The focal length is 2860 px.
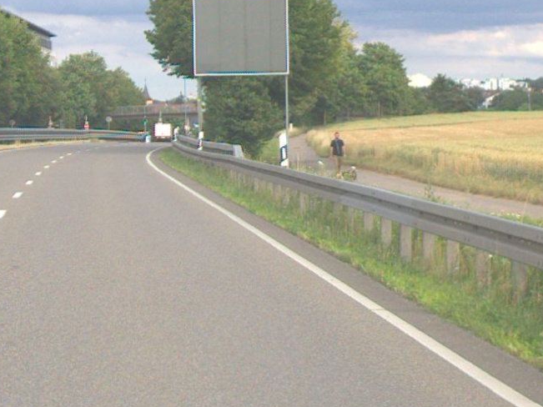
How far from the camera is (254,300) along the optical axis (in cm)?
2412

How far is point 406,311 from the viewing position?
22.9m

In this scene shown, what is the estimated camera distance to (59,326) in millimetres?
21020

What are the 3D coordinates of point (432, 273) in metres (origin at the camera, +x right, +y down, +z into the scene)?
(1.56, 0.68, 27.90)

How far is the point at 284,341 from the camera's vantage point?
64.8 feet

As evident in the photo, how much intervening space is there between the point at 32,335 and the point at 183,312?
8.11 feet

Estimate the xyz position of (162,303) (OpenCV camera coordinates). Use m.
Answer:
(-0.89, 0.81, 23.46)

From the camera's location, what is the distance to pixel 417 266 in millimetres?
29392

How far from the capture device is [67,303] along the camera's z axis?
76.8ft

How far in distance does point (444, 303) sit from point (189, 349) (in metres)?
5.26

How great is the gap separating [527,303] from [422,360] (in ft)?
14.0

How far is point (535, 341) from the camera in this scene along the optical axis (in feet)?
64.6

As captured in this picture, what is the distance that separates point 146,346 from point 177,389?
3.20 metres

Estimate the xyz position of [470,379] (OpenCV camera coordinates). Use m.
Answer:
(1.17, 1.04, 17.08)

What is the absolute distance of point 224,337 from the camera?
20.1 m

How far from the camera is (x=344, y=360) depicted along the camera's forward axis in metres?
18.2

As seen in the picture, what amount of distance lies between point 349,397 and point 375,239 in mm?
18100

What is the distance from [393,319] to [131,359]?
3.86 m
